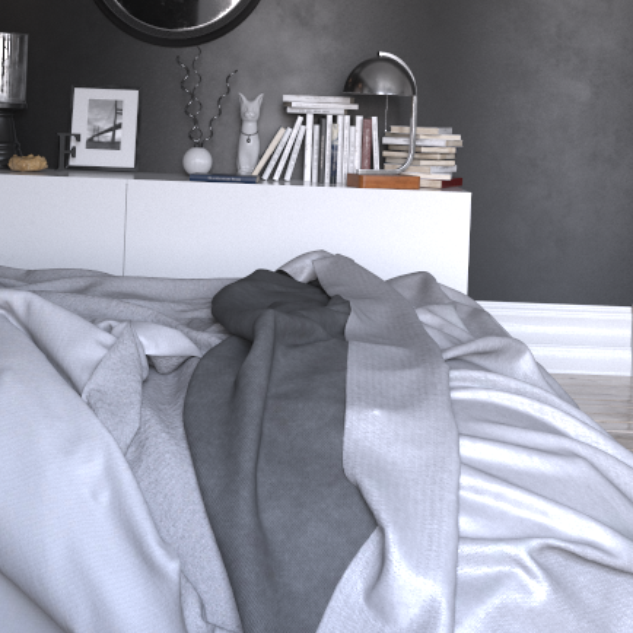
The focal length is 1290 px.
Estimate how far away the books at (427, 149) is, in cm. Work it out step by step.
Edges: (385, 148), (457, 150)
Actual size ≈ 32.9 cm
Size in pixels = √((457 − 385)² + (150 − 148)²) = 72 px
Depth = focal length × actual size / size in pixels = 1290 × 32.9 / 72 = 589.5 cm
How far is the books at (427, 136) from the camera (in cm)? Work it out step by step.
Edges: (383, 137), (462, 138)
Actual size ≈ 36.2 cm
Size in pixels = √((462 − 383)² + (138 − 137)²) = 79 px
Depth = focal length × actual size / size in pixels = 1290 × 36.2 / 79 = 591.1 cm
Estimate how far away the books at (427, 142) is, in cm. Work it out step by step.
Edges: (381, 141), (462, 141)
Actual size ≈ 37.0 cm
Size in pixels = 462 − 381 = 81 px
Depth = focal length × actual size / size in pixels = 1290 × 37.0 / 81 = 589.3 cm
